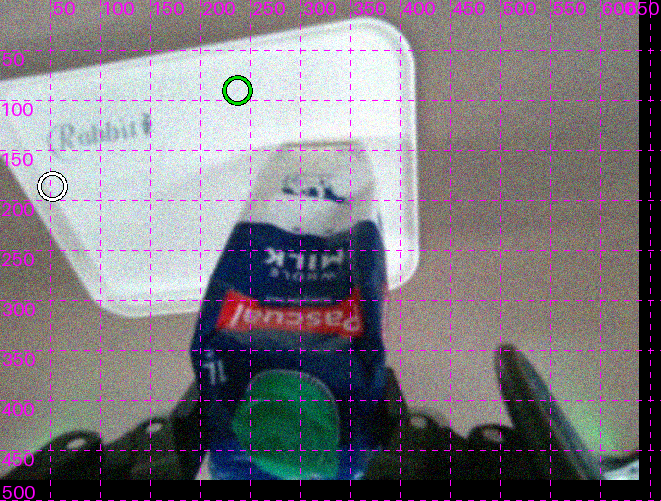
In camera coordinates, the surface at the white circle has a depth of 309 mm.
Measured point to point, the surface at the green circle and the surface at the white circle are 175 mm apart.
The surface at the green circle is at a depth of 267 mm.
